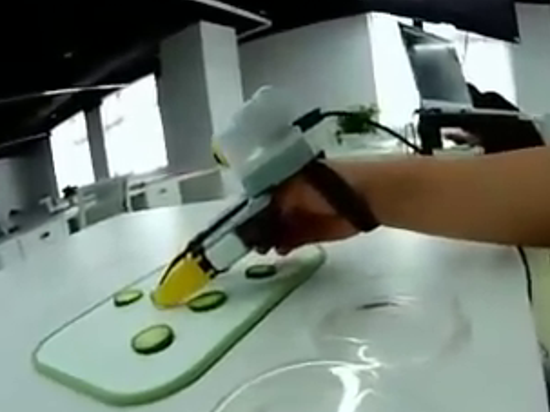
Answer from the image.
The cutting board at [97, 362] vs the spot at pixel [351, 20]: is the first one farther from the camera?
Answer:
no
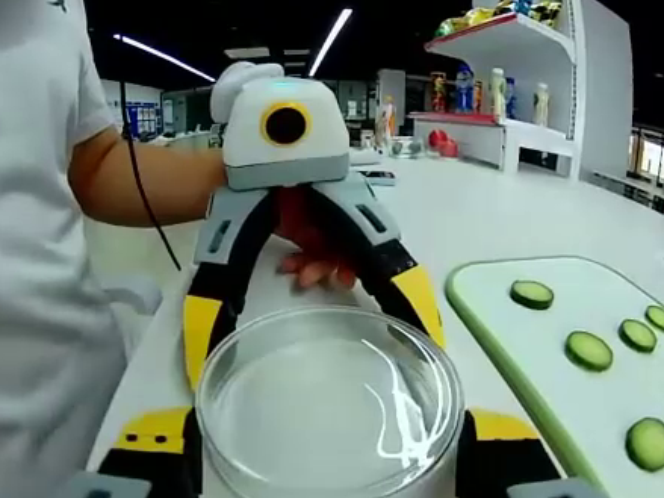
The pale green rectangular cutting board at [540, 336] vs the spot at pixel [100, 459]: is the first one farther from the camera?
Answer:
yes
